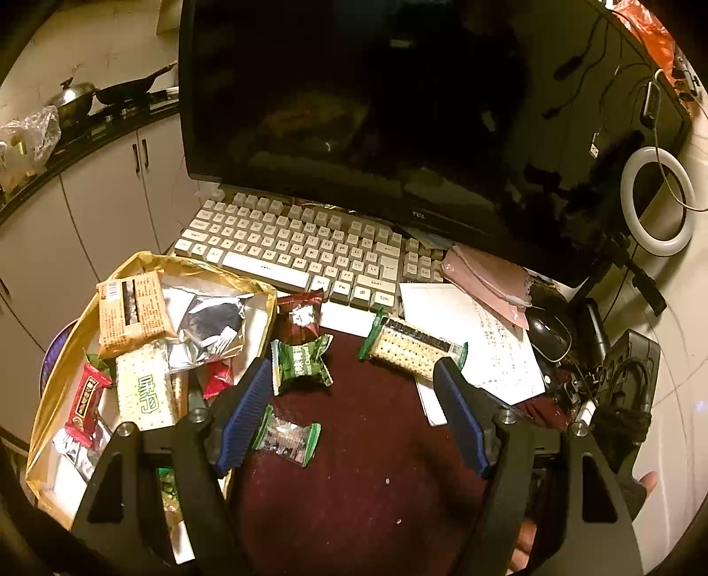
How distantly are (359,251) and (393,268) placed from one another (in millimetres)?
46

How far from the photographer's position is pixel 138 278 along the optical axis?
20.6 cm

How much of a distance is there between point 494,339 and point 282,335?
9.65 inches

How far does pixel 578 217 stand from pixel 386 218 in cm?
29.4

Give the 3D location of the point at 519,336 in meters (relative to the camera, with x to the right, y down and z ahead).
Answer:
(0.223, 0.059, 0.309)

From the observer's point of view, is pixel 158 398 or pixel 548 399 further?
pixel 548 399

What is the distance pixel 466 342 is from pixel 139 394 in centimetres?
30.7

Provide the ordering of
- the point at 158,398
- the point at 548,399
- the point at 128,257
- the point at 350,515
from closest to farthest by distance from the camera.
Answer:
the point at 158,398
the point at 350,515
the point at 548,399
the point at 128,257

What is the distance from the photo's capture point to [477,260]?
14.03 inches

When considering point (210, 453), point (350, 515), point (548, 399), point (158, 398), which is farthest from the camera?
point (548, 399)

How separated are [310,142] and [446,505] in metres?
0.41

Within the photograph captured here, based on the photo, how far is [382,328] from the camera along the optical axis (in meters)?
0.27

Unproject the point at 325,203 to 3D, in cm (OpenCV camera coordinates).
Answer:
(-3.5, -12.2, 36.1)

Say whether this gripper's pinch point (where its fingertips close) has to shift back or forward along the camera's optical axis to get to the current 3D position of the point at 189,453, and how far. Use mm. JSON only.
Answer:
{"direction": "back", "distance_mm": 75}

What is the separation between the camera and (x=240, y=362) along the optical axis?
0.23 meters

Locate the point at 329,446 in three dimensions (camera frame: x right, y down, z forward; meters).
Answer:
(-0.018, 0.130, 0.203)

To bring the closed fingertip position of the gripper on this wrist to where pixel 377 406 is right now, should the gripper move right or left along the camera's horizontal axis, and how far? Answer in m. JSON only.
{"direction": "right", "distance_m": 0.024}

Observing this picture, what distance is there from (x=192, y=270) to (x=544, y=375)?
1.483ft

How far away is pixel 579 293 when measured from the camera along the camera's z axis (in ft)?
1.04

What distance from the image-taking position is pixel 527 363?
290 millimetres

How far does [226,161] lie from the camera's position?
12.62 inches

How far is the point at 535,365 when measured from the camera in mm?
291

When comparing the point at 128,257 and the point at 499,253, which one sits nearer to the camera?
the point at 499,253

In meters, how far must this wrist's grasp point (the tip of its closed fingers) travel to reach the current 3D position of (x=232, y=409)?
0.07

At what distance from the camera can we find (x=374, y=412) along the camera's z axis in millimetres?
233

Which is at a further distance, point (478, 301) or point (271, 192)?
point (271, 192)

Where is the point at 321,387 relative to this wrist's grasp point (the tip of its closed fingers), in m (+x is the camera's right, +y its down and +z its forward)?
(-0.028, 0.052, 0.109)
